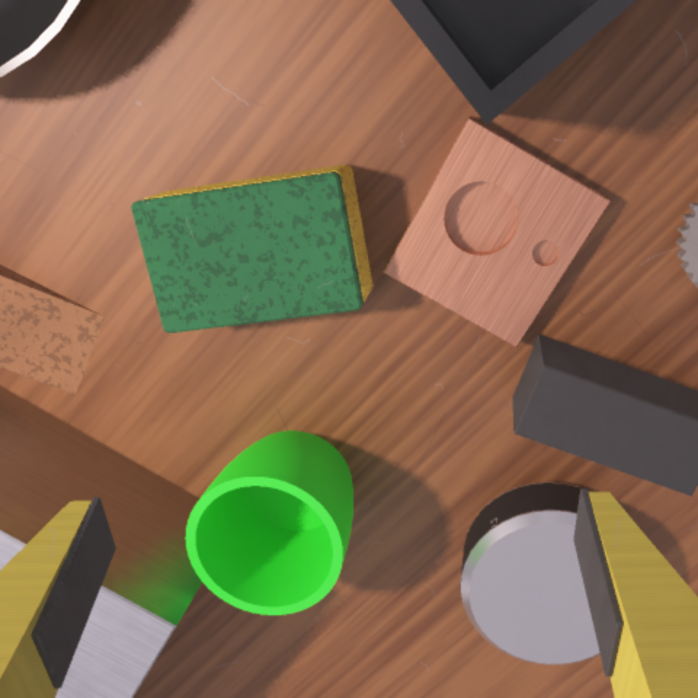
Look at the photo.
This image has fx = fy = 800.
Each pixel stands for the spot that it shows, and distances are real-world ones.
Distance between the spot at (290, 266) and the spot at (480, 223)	8.4 cm
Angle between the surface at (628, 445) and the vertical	90 degrees
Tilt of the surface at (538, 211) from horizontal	0 degrees
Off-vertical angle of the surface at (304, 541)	11 degrees
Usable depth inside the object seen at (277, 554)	5.5 cm
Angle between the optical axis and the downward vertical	22 degrees
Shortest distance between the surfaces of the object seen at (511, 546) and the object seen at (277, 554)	5.5 cm
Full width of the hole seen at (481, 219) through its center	3.2 cm
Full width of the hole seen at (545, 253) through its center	1.1 cm
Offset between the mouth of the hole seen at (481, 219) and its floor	0.8 cm
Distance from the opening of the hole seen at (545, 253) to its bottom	0.5 cm
